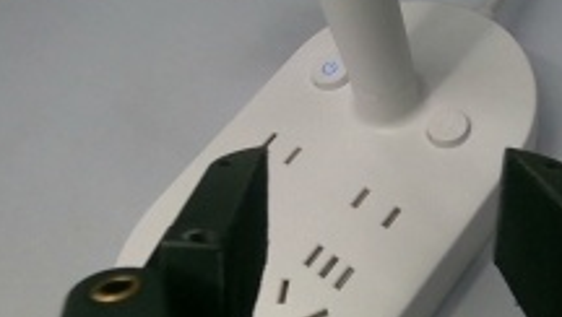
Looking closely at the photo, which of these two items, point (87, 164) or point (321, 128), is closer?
point (321, 128)

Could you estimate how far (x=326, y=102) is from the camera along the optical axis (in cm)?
20.9

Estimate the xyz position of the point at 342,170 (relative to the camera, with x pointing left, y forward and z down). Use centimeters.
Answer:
(-2.1, 19.1, 0.4)

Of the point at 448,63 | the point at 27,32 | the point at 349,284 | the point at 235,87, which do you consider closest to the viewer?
the point at 349,284

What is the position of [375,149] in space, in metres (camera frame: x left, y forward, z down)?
(-0.033, 0.191, -0.003)

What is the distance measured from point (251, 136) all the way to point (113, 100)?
0.12 meters

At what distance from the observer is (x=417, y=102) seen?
7.52 inches

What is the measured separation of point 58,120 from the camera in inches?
11.94

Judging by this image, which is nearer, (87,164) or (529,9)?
(529,9)

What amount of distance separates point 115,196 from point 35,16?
0.17 meters

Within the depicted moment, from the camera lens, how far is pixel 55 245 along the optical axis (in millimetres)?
259

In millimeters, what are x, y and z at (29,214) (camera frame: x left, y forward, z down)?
(117, 275, 26)

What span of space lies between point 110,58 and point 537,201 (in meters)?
0.28

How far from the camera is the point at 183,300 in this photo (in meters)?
0.07

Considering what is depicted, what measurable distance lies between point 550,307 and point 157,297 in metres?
0.06

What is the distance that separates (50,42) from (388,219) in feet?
0.84

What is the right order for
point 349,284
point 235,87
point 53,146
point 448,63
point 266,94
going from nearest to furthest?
point 349,284, point 448,63, point 266,94, point 235,87, point 53,146

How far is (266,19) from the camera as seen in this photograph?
0.29m

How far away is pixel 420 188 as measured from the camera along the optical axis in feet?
0.58

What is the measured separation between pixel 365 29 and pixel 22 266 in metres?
0.19

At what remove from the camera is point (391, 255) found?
0.17 m

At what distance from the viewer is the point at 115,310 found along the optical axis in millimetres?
65

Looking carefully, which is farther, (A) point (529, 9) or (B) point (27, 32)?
(B) point (27, 32)
